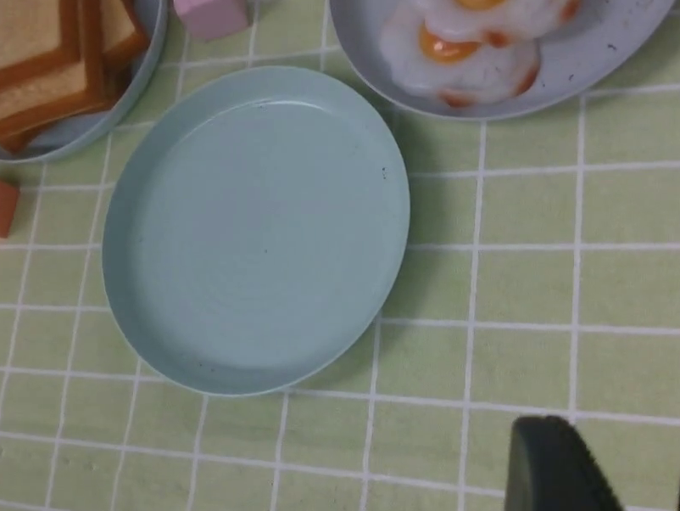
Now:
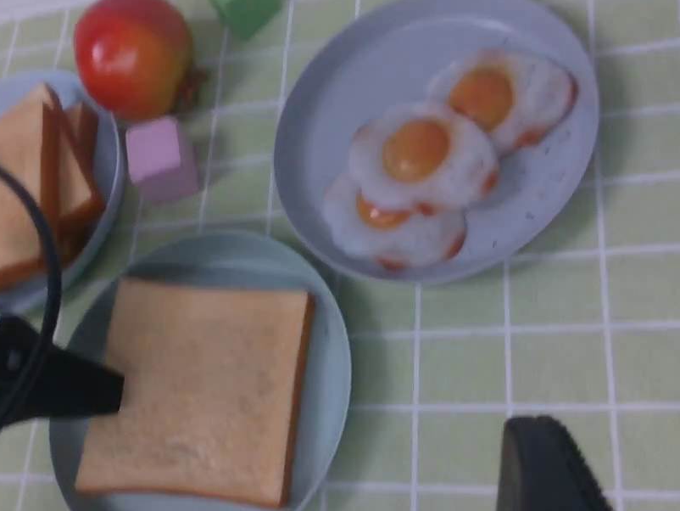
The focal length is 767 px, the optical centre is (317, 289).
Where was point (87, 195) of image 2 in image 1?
[131, 30]
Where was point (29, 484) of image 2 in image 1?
[84, 314]
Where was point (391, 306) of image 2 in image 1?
[453, 145]
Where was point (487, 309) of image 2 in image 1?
[559, 146]
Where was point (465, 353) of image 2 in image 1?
[531, 193]
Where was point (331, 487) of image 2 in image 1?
[386, 322]
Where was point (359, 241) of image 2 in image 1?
[420, 76]
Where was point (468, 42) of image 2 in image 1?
out of view
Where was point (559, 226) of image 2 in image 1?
[643, 56]
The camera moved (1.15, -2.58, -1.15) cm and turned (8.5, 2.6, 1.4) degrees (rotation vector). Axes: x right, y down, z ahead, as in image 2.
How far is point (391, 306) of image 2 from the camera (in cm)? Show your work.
In image 1: (453, 145)
Lens distortion: small
Corrected for the turn = (453, 145) rotated by (-8.5, -2.6, -1.4) degrees = (413, 258)
Disparity in y = 258 - 306 = -48 px
Pixels from centre = 258 - 289 = -31 px
Depth = (focal length * move down - pixels from centre * move ahead) / disparity = (767 * (-2.58) - (-31) * (-1.15)) / (-48) = (-1978.86 - 35.65) / (-48) = -2014.51 / (-48) = 42.0 cm
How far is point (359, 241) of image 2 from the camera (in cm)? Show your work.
In image 1: (420, 76)
Lens distortion: small
Corrected for the turn = (420, 76) rotated by (-8.5, -2.6, -1.4) degrees = (379, 193)
Disparity in y = 193 - 241 = -48 px
Pixels from centre = 193 - 289 = -96 px
Depth = (focal length * move down - pixels from centre * move ahead) / disparity = (767 * (-2.58) - (-96) * (-1.15)) / (-48) = (-1978.86 - 110.4) / (-48) = -2089.26 / (-48) = 43.5 cm
